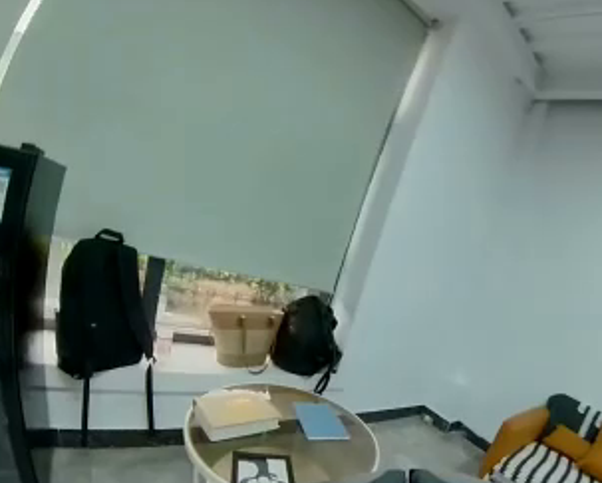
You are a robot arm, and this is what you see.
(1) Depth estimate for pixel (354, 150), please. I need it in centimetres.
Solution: 176.1 cm
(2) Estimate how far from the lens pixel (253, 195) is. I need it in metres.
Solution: 1.559 m
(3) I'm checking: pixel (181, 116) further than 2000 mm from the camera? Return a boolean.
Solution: false
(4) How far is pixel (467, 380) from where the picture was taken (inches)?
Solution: 74.0 in
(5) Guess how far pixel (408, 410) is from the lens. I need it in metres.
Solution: 1.943 m
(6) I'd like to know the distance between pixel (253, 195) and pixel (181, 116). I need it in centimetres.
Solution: 47.8 cm
